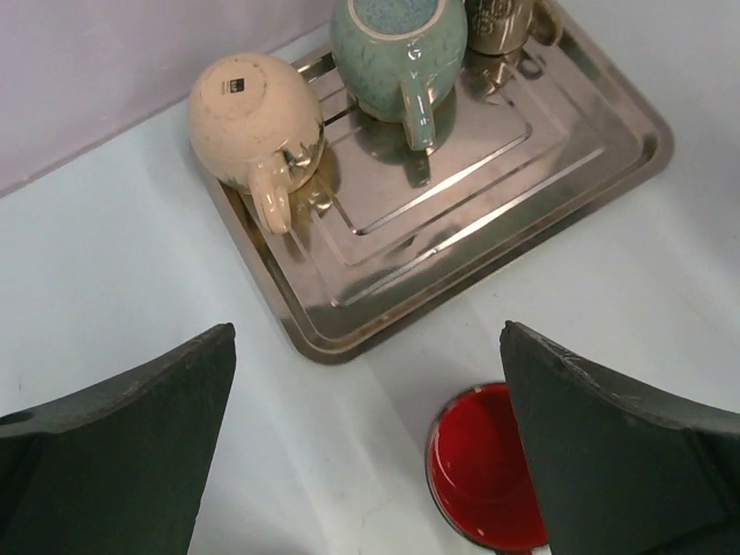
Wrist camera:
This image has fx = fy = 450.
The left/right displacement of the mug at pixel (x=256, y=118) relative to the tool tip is 7.7 cm to the left.
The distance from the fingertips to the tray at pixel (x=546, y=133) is 30.7 cm.
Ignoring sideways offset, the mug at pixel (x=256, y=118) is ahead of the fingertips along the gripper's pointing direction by 19.8 cm.
